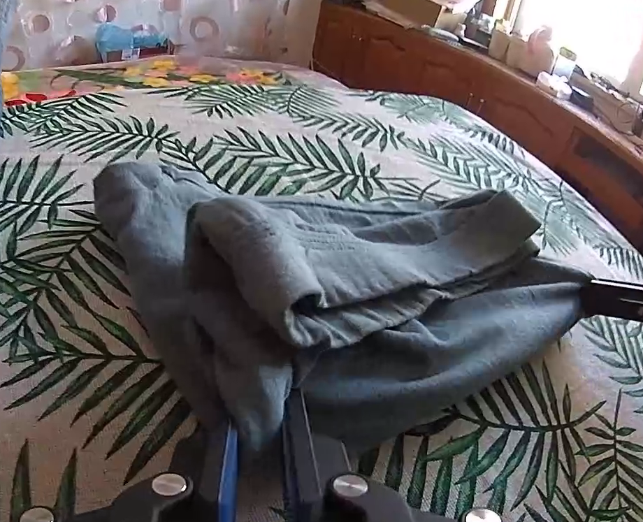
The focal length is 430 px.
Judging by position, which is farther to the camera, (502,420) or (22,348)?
(502,420)

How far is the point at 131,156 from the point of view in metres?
0.25

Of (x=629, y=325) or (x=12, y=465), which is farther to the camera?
(x=629, y=325)

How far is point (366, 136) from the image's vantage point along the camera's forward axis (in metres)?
0.35

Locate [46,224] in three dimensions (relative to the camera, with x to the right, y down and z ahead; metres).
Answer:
(-0.135, -0.021, 0.185)

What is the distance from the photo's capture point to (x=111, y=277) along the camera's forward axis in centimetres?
17.1

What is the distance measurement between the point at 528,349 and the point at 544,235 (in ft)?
0.56

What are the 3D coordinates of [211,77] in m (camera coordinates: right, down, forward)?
(-0.310, -0.554, 1.184)

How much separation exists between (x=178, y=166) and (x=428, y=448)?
0.21 m

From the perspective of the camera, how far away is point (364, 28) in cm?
184.3

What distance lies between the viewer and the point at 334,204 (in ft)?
0.74

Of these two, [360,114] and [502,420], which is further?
[360,114]

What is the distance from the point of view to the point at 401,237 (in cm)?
21.3

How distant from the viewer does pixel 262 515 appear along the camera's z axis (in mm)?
114

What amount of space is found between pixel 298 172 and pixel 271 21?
201.0 cm

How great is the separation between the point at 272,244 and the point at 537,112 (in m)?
1.48

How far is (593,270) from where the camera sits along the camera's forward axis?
294 mm

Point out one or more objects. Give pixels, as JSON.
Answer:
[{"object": "pants", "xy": [340, 276]}]
